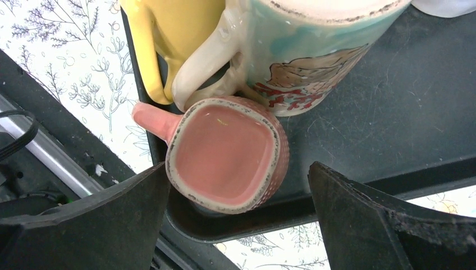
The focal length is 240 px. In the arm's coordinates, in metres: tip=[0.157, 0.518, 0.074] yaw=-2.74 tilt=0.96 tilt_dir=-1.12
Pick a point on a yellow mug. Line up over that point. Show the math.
Yellow mug: at (168, 33)
Where the gripper would land: (239, 167)
Error right in the image ≈ -0.044 m
Error up in the image ≈ 0.085 m
Image right, in the arm's axes = (cos(yaw), sin(yaw)) = (cos(-2.74), sin(-2.74)) = (-0.920, -0.391)
Image up, in the arm's axes = (-sin(yaw), cos(yaw)) = (0.391, -0.920)
Move = error right × image right + error up × image up = -0.044 × (-0.920, -0.391) + 0.085 × (0.391, -0.920) = (0.074, -0.061) m
Goal = tip + move = (0.157, 0.518) + (0.074, -0.061) = (0.231, 0.457) m
Length of the move = √(0.074² + (-0.061)²) = 0.096 m
Lined up to begin with (within 0.02 m)? 0.096 ≥ 0.02, so no
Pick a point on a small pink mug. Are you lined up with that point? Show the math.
Small pink mug: at (224, 155)
Where the gripper would land: (239, 167)
Error right in the image ≈ -0.004 m
Error up in the image ≈ 0.007 m
Image right, in the arm's axes = (cos(yaw), sin(yaw)) = (cos(-2.74), sin(-2.74)) = (-0.920, -0.391)
Image up, in the arm's axes = (-sin(yaw), cos(yaw)) = (0.391, -0.920)
Move = error right × image right + error up × image up = -0.004 × (-0.920, -0.391) + 0.007 × (0.391, -0.920) = (0.006, -0.005) m
Goal = tip + move = (0.157, 0.518) + (0.006, -0.005) = (0.163, 0.513) m
Length of the move = √(0.006² + (-0.005)²) = 0.008 m
Lined up (within 0.02 m)? 0.008 < 0.02, so yes
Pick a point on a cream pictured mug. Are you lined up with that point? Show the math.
Cream pictured mug: at (303, 50)
Where the gripper would land: (239, 167)
Error right in the image ≈ 0.031 m
Error up in the image ≈ 0.047 m
Image right, in the arm's axes = (cos(yaw), sin(yaw)) = (cos(-2.74), sin(-2.74)) = (-0.920, -0.391)
Image up, in the arm's axes = (-sin(yaw), cos(yaw)) = (0.391, -0.920)
Move = error right × image right + error up × image up = 0.031 × (-0.920, -0.391) + 0.047 × (0.391, -0.920) = (-0.010, -0.055) m
Goal = tip + move = (0.157, 0.518) + (-0.010, -0.055) = (0.147, 0.463) m
Length of the move = √((-0.010)² + (-0.055)²) = 0.056 m
Lined up (within 0.02 m)? 0.056 ≥ 0.02, so no
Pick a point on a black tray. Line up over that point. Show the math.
Black tray: at (393, 112)
Where the gripper would land: (239, 167)
Error right in the image ≈ 0.130 m
Error up in the image ≈ 0.045 m
Image right, in the arm's axes = (cos(yaw), sin(yaw)) = (cos(-2.74), sin(-2.74)) = (-0.920, -0.391)
Image up, in the arm's axes = (-sin(yaw), cos(yaw)) = (0.391, -0.920)
Move = error right × image right + error up × image up = 0.130 × (-0.920, -0.391) + 0.045 × (0.391, -0.920) = (-0.102, -0.092) m
Goal = tip + move = (0.157, 0.518) + (-0.102, -0.092) = (0.055, 0.426) m
Length of the move = √((-0.102)² + (-0.092)²) = 0.137 m
Lined up to begin with (within 0.02 m)? 0.137 ≥ 0.02, so no
